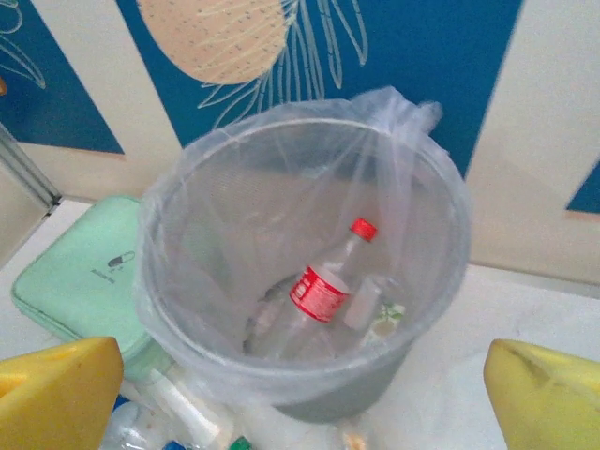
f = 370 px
Looking down the gripper's axis, the fingertips are behind the bag-lined bin at pixel (216, 244) by twenty-seven centimetres.
To center on the bag-lined bin at pixel (216, 244), the arm must translate left.
